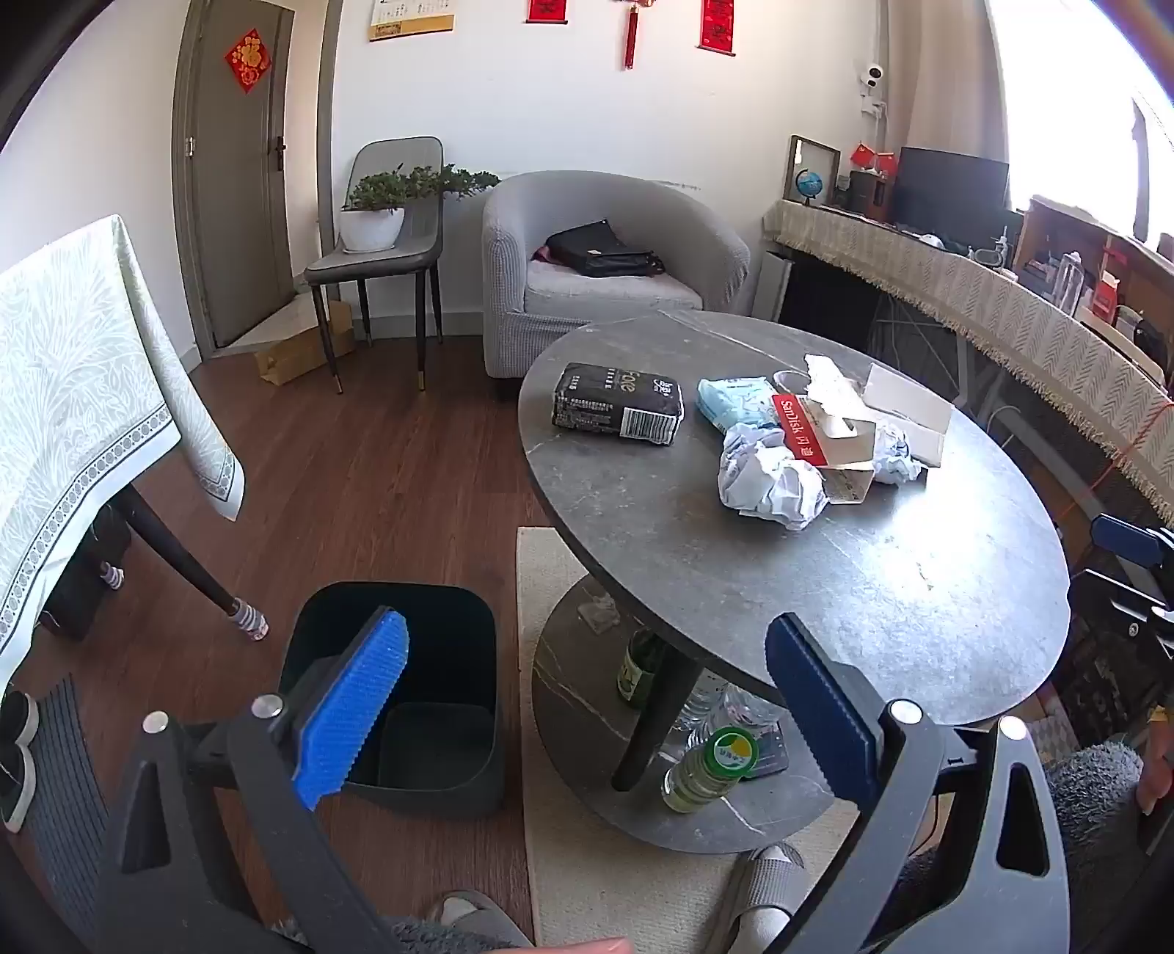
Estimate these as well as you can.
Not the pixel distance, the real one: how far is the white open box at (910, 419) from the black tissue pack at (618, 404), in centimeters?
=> 22.1
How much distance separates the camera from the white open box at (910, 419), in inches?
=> 10.4
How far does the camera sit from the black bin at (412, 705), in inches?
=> 23.4
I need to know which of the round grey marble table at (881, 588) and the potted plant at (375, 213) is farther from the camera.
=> potted plant
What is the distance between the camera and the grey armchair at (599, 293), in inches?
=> 42.1
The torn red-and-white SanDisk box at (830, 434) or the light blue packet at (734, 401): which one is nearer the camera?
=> torn red-and-white SanDisk box
